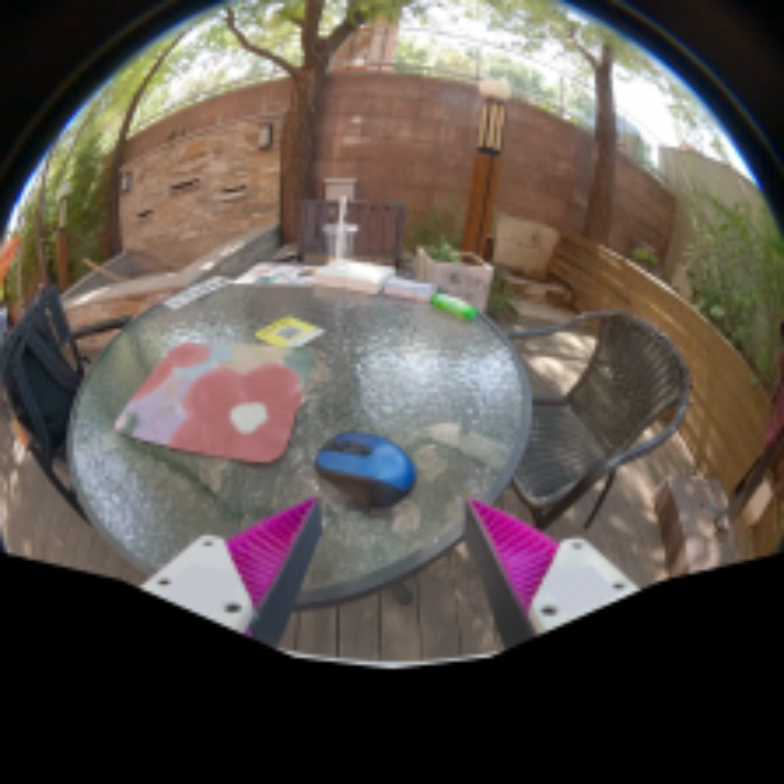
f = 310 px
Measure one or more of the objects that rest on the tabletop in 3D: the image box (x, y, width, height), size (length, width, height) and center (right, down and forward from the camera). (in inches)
1. blue computer mouse: [315, 430, 101, 78], [3.4, 2.1, 1.2], [-0.9, 2.8, 10.6] in

